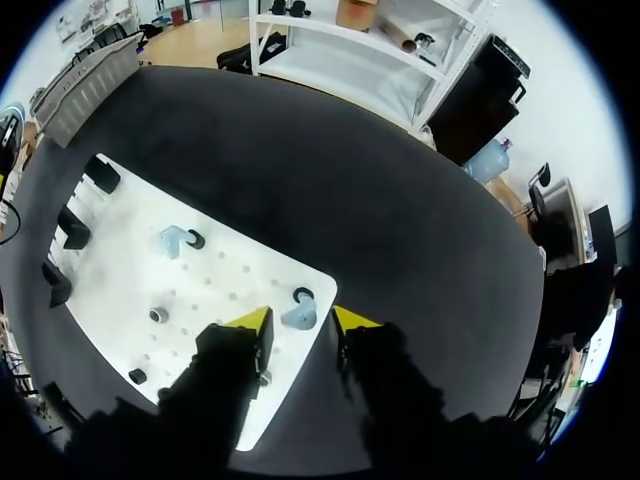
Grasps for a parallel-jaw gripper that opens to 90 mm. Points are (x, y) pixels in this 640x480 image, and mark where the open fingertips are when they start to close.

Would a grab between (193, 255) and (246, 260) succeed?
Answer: No

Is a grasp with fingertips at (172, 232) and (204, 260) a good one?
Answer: Yes

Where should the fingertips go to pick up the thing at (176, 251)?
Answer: [[151, 264], [230, 226]]

